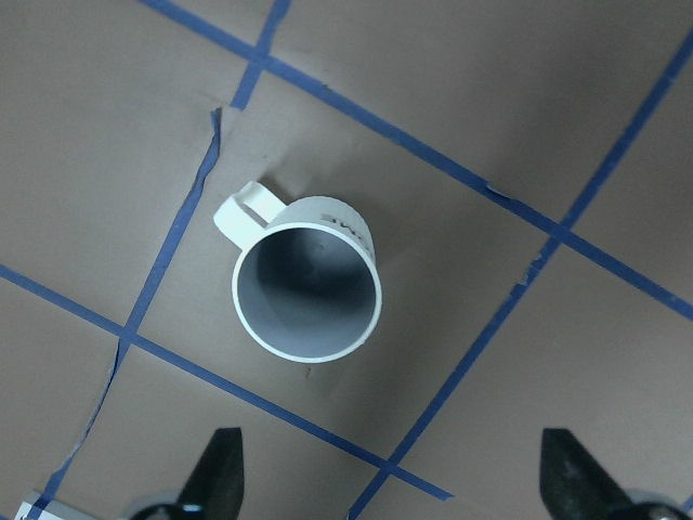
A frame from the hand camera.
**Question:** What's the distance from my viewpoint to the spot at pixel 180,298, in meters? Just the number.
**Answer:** 0.365

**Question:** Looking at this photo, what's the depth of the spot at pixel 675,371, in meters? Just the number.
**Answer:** 0.366

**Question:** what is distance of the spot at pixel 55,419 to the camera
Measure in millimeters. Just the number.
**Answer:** 406

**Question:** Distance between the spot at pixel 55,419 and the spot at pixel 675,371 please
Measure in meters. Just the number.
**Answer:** 0.482

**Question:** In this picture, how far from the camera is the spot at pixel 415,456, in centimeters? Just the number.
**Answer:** 40.2

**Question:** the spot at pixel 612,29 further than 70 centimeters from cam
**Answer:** Nope

